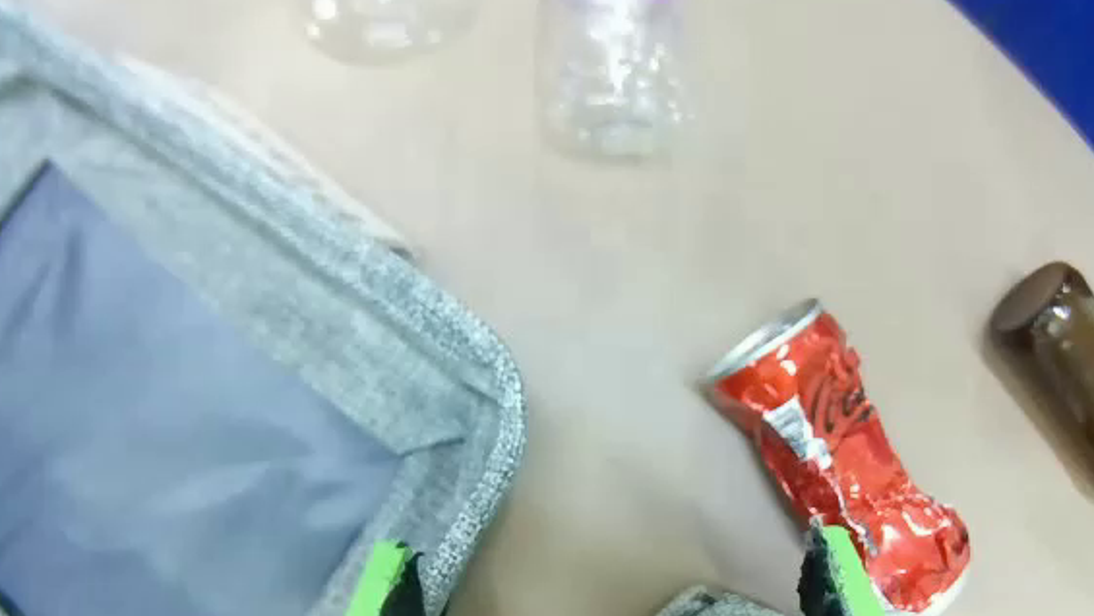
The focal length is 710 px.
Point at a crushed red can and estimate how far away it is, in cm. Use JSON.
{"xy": [843, 456], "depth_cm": 23.5}
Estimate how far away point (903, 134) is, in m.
0.301
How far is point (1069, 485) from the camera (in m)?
0.299
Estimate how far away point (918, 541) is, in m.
0.230
